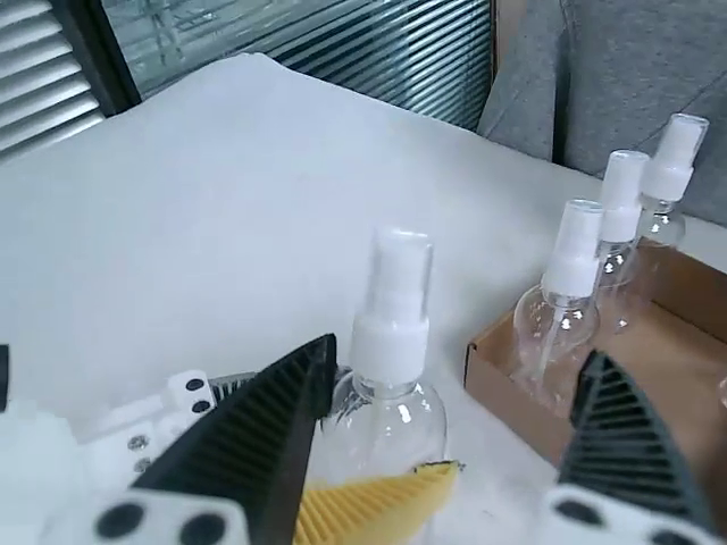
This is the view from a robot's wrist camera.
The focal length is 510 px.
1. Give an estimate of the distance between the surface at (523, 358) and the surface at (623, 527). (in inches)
9.8 in.
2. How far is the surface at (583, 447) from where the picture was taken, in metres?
0.090 m.
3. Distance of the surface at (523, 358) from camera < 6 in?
No.
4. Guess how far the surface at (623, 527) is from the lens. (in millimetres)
72 mm.
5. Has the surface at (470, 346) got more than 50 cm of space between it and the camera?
No.
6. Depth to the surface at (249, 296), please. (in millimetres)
426 mm.
